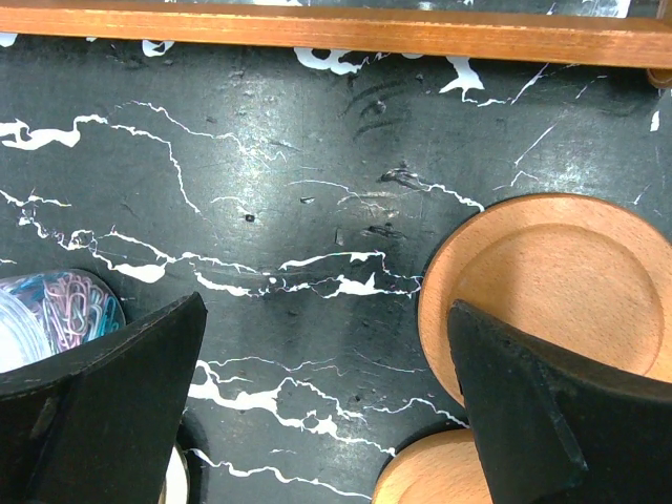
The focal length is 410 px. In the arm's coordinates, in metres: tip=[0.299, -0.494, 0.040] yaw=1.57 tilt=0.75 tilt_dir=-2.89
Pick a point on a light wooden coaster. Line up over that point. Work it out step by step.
Light wooden coaster: at (572, 270)
Going straight down, the gripper lands at: (335, 293)
Offset right in the picture ≈ 0.085 m
Offset up in the picture ≈ 0.014 m
Picture right, in the arm's axes = (cos(yaw), sin(yaw)) = (cos(1.57), sin(1.57)) = (0.001, 1.000)
Picture up, in the arm's axes = (-sin(yaw), cos(yaw)) = (-1.000, 0.001)
Move = offset right × picture right + offset up × picture up = 0.085 × (0.001, 1.000) + 0.014 × (-1.000, 0.001) = (-0.014, 0.085) m
Goal = tip + move = (0.299, -0.494) + (-0.014, 0.085) = (0.285, -0.409) m
Length of the move = √((-0.014)² + 0.085²) = 0.086 m
Already lined up (within 0.02 m)? 0.086 ≥ 0.02, so no
